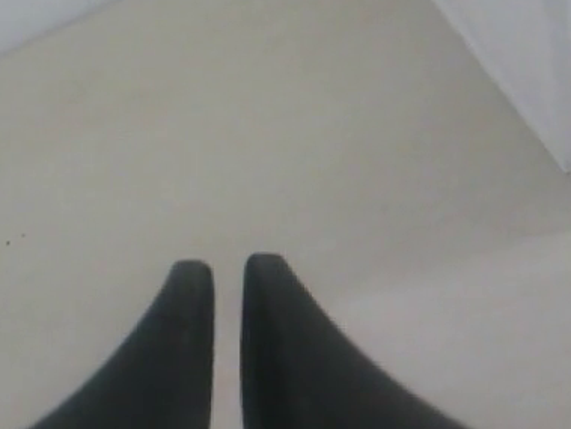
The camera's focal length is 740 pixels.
### Give the depth of the spot at (538, 219) relative to the camera. Give it in cm. Format: JSON
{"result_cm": 25.9}

### Which object lies further away from the lens, the spot at (244, 211) or the spot at (345, 362)? Format: JSON
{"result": "spot at (244, 211)"}

### Order the spot at (268, 71) and the spot at (541, 185) by distance to the camera: which is closest? Format: JSON
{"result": "spot at (541, 185)"}

### I need the actual distance from the spot at (45, 222) to the spot at (345, 362), not the on-screen one. Give it in cm. Format: JSON
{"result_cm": 27.5}

### What's the camera depth reading for the spot at (172, 137) in cm? Format: JSON
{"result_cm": 34.0}

### depth from camera for the spot at (45, 222)
Give it in cm. Format: JSON
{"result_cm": 33.6}

